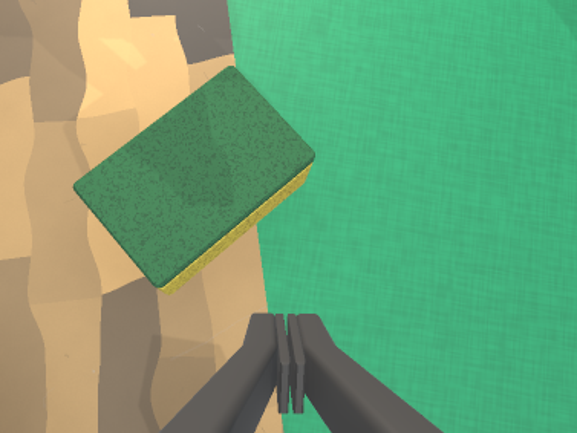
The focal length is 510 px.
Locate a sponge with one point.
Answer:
(196, 179)

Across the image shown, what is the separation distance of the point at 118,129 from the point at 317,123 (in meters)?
0.100

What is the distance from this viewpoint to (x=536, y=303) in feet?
0.811

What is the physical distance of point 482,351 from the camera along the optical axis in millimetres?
239

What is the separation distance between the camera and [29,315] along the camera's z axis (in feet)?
0.729

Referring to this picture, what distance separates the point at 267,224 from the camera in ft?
0.799

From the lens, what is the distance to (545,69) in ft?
0.914

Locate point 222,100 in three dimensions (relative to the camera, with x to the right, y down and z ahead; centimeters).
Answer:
(-2.8, -5.0, 21.7)

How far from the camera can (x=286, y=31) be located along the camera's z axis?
270 mm

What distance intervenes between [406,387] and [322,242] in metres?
0.076

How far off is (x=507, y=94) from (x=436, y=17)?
5.6 centimetres

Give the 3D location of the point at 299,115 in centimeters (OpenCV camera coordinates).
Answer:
(0.5, -5.1, 25.9)

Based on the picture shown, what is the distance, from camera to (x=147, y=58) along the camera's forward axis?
25.8cm

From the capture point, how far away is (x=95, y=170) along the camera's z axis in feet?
0.670
